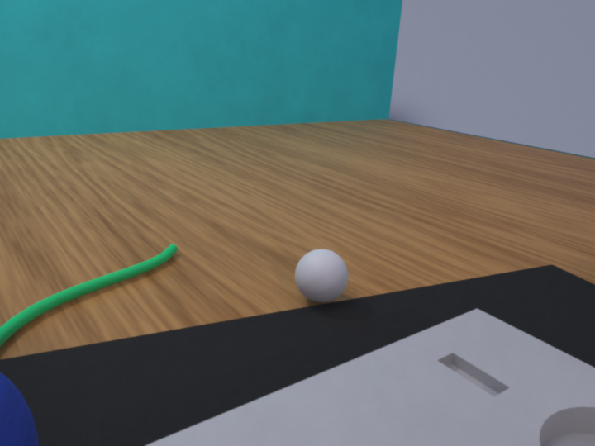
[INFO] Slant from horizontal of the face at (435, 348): 0°
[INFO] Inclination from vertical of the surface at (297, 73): 0°
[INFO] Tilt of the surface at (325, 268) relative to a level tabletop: 50°
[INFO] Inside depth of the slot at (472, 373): 0.005 m
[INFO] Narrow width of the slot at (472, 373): 0.010 m
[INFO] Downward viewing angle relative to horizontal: 19°
